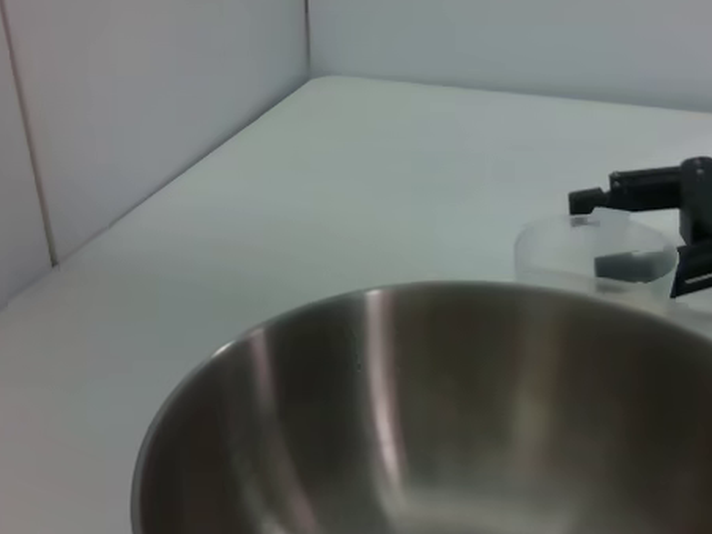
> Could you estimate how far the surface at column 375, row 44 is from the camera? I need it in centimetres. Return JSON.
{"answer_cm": 89.2}
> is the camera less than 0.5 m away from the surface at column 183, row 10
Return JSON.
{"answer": false}
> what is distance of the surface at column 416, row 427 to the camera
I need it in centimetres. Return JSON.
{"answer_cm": 41.7}
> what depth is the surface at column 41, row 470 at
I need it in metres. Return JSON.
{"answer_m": 0.437}
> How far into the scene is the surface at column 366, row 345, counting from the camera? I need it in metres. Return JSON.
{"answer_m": 0.411}
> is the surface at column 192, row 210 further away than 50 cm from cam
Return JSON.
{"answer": true}
